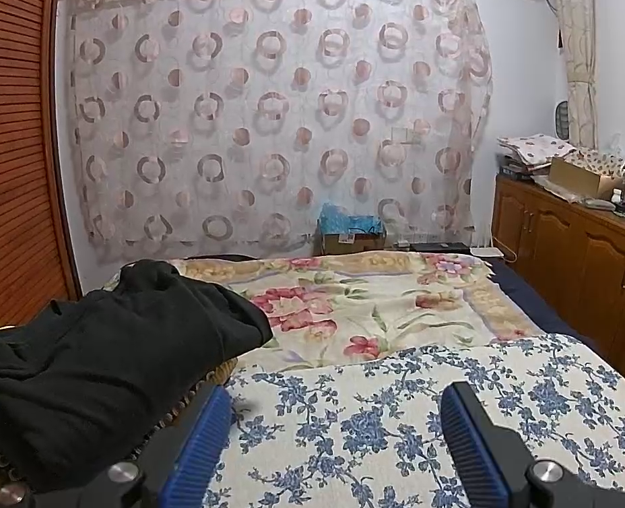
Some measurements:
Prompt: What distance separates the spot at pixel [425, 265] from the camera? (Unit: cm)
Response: 153.7cm

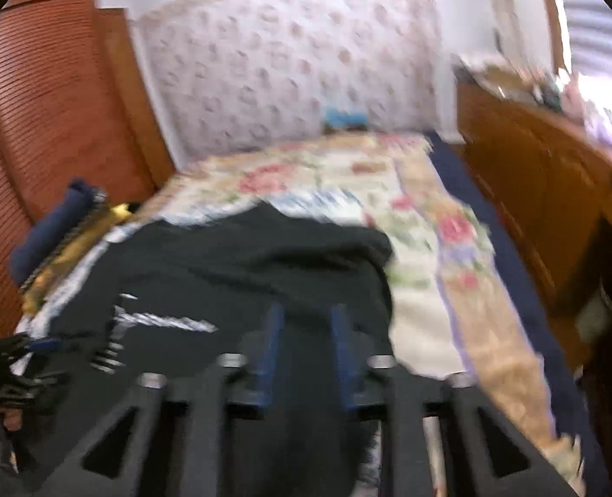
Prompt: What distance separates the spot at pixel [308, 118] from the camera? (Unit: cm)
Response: 190.1cm

